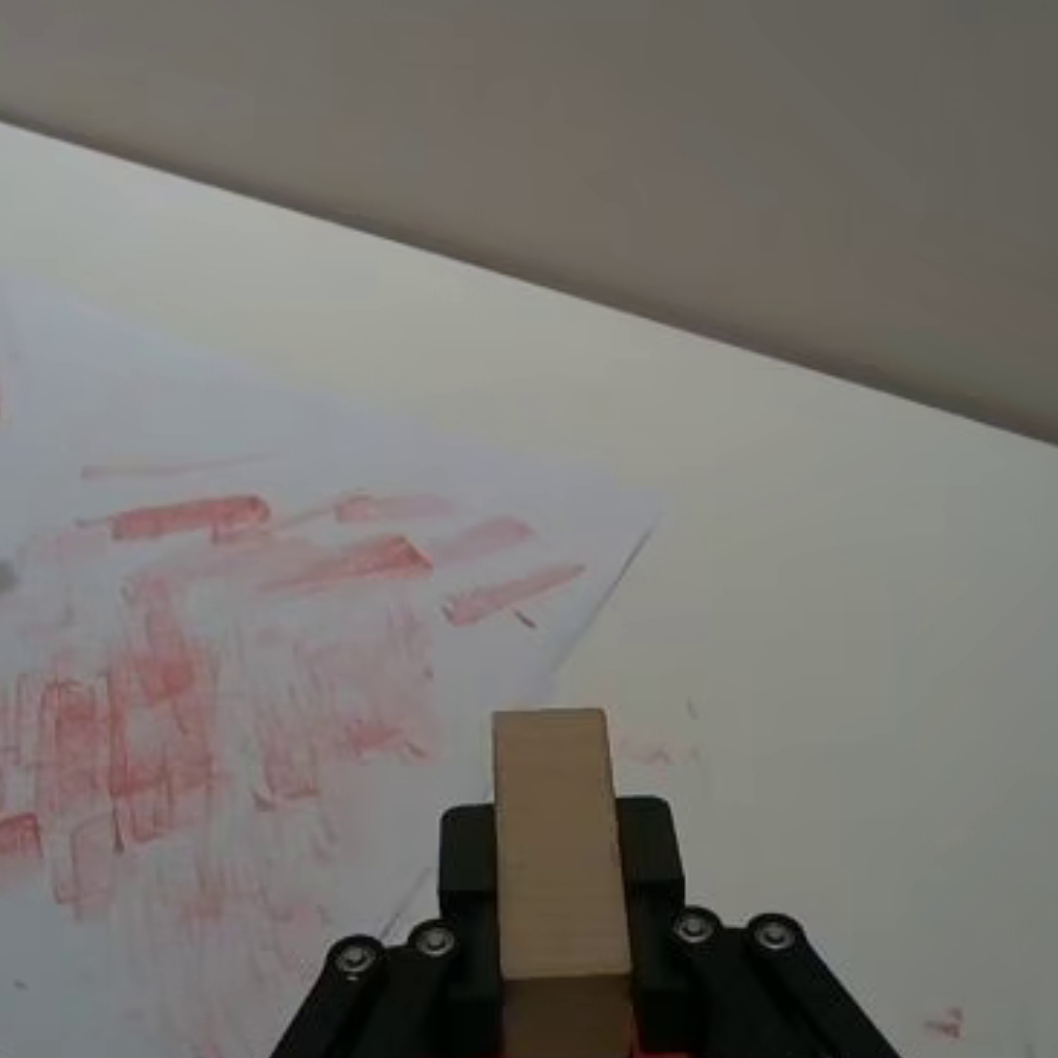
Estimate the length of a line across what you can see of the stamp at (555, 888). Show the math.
Physical size ≈ 1.7 cm
Edge pixels: (495, 892), (622, 885)
Size in pixels = √((622 − 495)² + (892 − 885)²) = 127 px
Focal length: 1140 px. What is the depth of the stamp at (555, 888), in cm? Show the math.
Distance from the camera = focal length × physical size / size in pixels = 1140 × 1.7 / 127 = 15.3 cm
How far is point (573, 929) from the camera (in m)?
0.147
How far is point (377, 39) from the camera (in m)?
0.402
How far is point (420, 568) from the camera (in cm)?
29.9
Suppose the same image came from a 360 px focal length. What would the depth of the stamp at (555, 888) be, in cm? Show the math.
Distance from the camera = focal length × physical size / size in pixels = 360 × 1.7 / 127 = 4.8 cm
